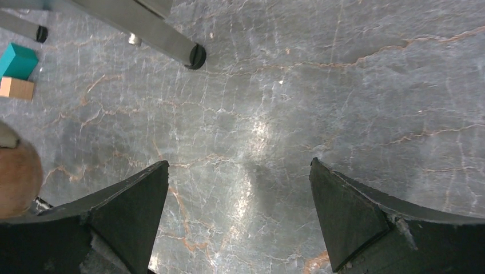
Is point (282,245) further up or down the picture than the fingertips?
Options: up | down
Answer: down
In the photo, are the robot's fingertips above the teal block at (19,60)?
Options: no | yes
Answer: no
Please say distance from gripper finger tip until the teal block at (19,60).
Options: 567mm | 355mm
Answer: 355mm
